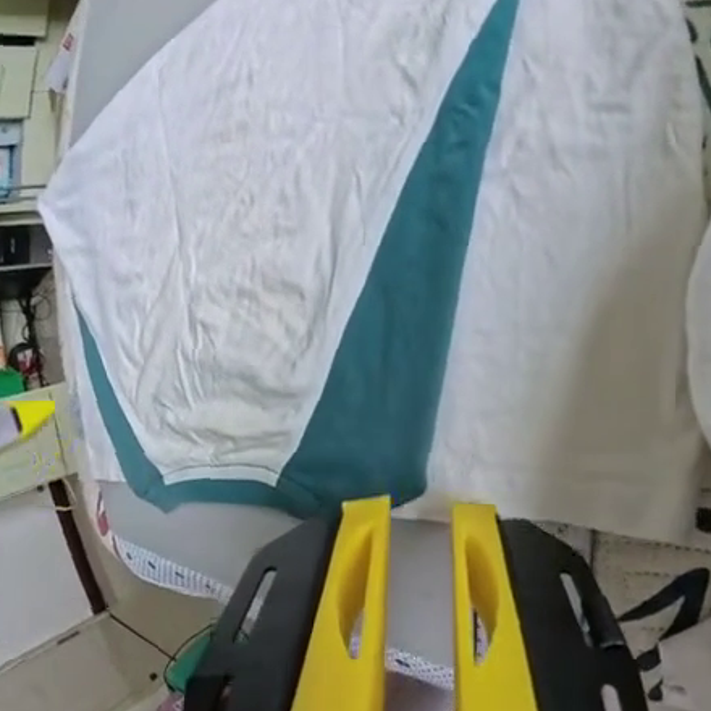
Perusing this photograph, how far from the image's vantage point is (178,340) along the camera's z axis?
33.7 centimetres

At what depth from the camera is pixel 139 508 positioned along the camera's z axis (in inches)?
16.11

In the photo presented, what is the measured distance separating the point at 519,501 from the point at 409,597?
0.284 feet

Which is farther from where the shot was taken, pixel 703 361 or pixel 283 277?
pixel 283 277

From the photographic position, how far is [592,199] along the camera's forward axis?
0.563ft

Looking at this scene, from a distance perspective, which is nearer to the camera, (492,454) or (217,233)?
(492,454)

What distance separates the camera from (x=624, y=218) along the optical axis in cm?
16.4

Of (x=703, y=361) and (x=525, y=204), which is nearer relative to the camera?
(x=703, y=361)

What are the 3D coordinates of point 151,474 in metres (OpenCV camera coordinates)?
(-0.188, 0.095, 0.386)

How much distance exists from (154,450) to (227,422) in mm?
108

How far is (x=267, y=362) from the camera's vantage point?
28.7 cm

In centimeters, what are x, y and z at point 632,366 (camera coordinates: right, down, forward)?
(10.9, -0.2, 16.3)

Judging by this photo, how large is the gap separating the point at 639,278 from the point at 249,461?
254 millimetres

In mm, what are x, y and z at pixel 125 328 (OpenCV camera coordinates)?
(-204, -34, 393)

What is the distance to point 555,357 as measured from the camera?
18.2 cm

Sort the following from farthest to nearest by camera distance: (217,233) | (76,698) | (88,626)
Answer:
(88,626) > (76,698) > (217,233)

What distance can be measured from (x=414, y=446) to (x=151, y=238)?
0.894 ft

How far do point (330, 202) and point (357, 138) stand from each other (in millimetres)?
37

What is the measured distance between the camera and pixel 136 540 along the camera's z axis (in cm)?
42.4

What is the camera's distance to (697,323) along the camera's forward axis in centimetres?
10.9

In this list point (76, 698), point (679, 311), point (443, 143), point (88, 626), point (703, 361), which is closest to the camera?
point (703, 361)

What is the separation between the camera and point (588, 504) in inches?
6.69

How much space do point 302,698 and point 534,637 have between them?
0.04m
